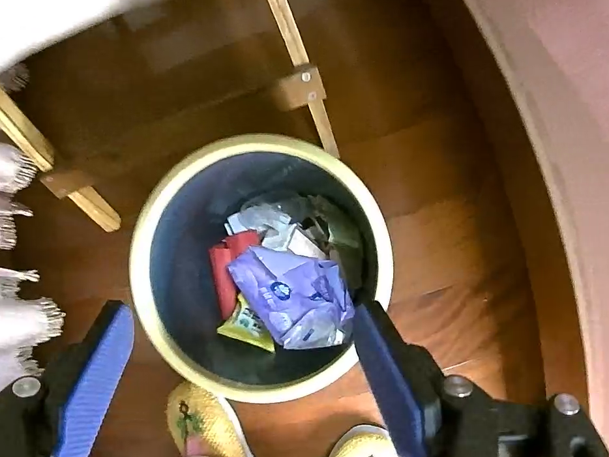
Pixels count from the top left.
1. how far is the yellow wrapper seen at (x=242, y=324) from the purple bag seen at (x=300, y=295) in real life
9.1 cm
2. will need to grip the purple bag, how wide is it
10.5 cm
